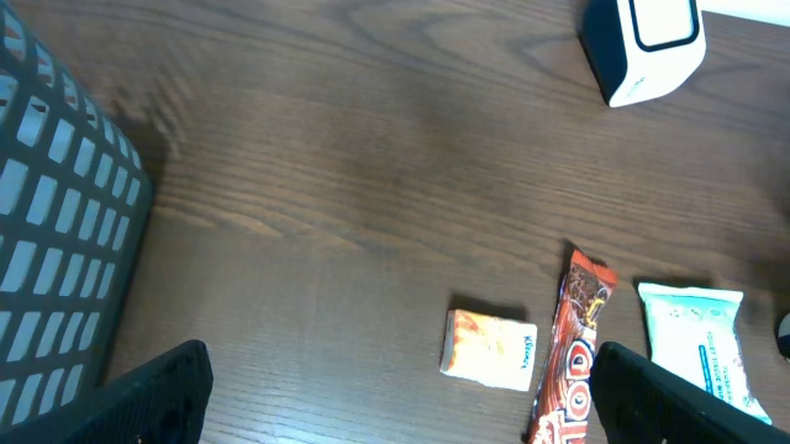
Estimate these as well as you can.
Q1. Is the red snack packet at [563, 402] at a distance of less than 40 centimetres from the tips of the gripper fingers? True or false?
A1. true

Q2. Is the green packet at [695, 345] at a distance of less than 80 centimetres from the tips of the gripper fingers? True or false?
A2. true

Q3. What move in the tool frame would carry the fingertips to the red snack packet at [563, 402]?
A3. right by 13.7 centimetres, down by 20.7 centimetres and forward by 16.0 centimetres

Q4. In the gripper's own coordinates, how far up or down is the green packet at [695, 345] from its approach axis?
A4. down by 17.7 centimetres

